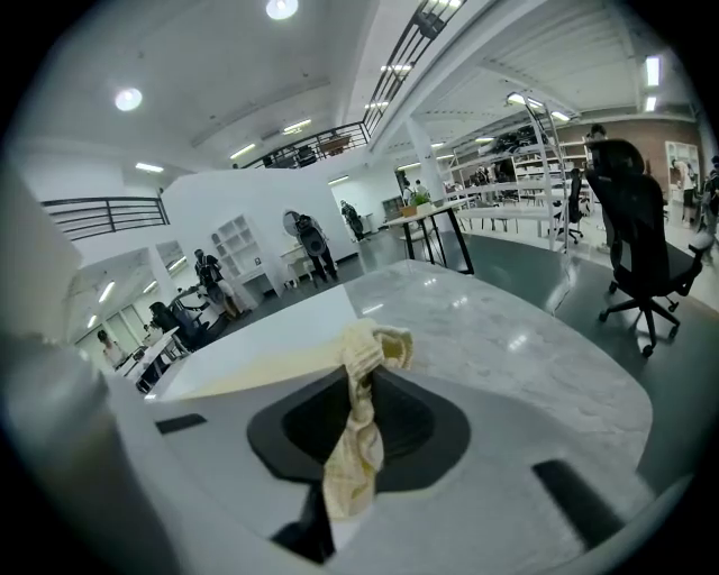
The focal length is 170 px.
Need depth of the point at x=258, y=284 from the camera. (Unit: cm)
374.2
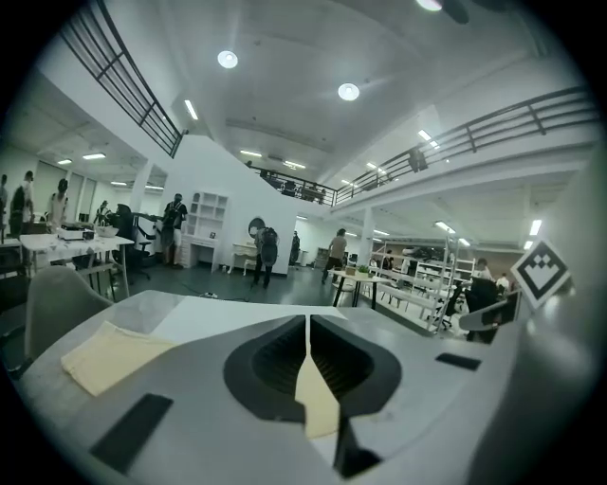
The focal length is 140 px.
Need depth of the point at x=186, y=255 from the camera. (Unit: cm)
275.6
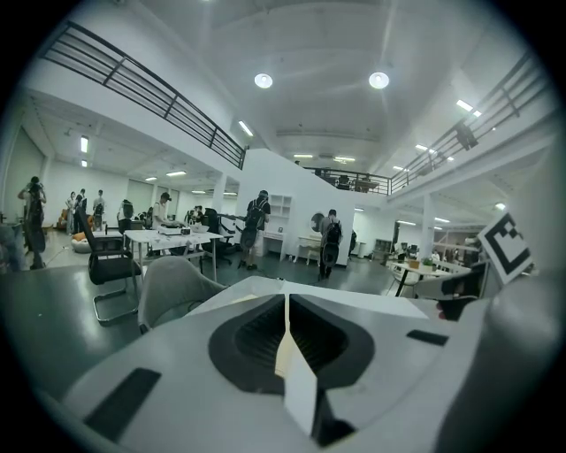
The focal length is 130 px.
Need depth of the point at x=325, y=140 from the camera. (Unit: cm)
633.9
